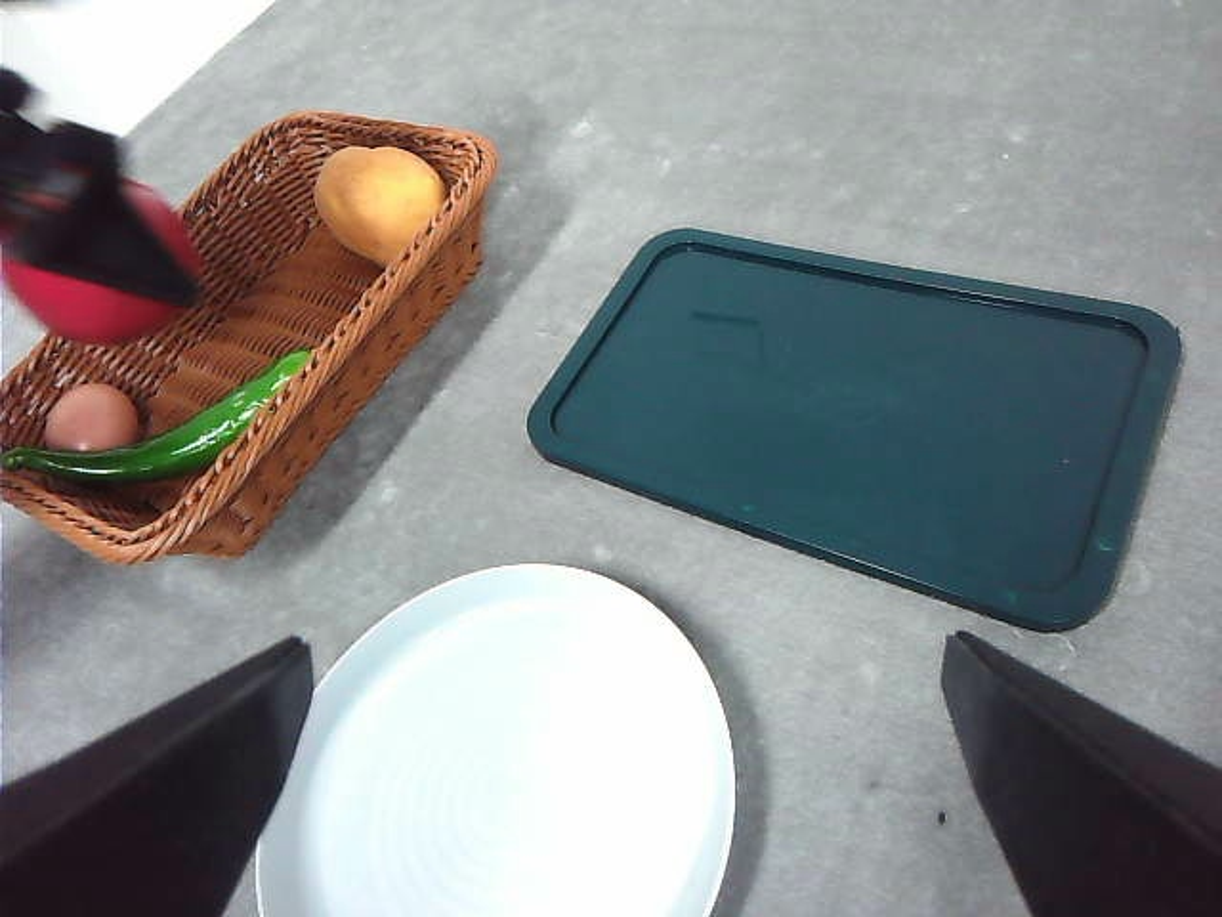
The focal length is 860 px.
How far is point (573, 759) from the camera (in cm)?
33.2
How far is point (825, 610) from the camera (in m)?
0.346
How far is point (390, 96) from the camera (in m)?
0.669
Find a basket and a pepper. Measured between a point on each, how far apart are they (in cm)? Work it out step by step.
Basket: at (411, 258), depth ≈ 44.0 cm
Pepper: at (174, 446), depth ≈ 44.0 cm
Gap in the image plane ≈ 15.4 cm
Depth gap = 44.0 − 44.0 = 0.0 cm
Straight-line distance = √(gap in the image plane² + depth gap²) = √(15.4² + 0.0²) = 15.4 cm
